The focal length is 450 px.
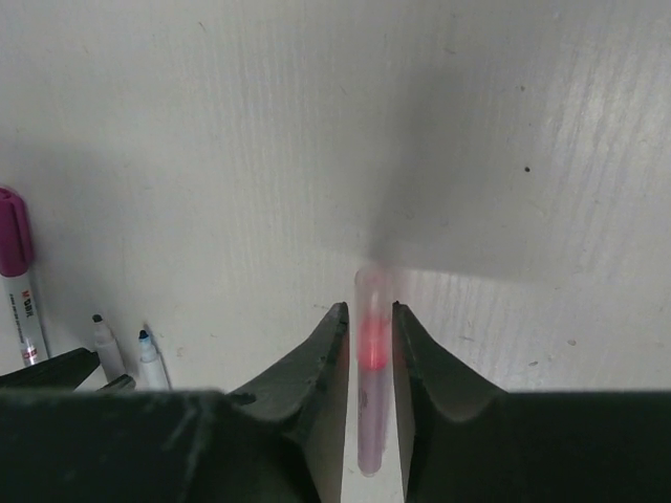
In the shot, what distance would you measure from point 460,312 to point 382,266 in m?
0.034

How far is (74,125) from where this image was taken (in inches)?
7.36

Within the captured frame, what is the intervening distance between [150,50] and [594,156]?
151mm

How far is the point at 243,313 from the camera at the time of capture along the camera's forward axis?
20.2cm

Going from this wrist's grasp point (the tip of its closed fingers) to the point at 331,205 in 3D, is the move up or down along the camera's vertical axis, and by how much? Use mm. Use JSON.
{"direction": "up", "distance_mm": 36}

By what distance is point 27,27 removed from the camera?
0.175m

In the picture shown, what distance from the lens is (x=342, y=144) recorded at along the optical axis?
0.505 feet

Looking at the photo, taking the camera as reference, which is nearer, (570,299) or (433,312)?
(570,299)

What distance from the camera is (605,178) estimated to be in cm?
13.0

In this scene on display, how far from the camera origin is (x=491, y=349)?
0.169 m

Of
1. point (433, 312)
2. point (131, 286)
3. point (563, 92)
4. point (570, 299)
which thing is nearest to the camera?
point (563, 92)

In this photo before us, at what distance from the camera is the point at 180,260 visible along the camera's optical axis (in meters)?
0.200

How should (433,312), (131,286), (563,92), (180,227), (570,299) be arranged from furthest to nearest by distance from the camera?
1. (131,286)
2. (180,227)
3. (433,312)
4. (570,299)
5. (563,92)

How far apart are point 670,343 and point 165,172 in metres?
0.195

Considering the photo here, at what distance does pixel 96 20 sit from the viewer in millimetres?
164

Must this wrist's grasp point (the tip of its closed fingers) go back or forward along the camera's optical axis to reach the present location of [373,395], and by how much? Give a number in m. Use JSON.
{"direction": "forward", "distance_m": 0.047}

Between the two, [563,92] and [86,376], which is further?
[86,376]

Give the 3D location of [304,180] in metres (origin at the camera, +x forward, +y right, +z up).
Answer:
(0.164, -0.011, 0.025)

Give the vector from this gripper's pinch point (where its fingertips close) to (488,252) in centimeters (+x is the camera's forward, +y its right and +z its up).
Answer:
(0.4, 4.1, 1.9)

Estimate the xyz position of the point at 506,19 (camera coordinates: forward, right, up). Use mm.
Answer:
(122, 48, 65)

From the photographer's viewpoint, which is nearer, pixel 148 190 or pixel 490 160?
pixel 490 160

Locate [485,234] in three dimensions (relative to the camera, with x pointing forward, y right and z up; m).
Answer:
(0.150, 0.051, 0.006)

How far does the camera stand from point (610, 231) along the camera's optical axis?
0.447 ft

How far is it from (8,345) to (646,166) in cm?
31.8

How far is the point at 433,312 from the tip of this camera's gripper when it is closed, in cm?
3.4

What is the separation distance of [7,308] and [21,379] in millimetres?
68

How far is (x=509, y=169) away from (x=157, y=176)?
0.435 feet
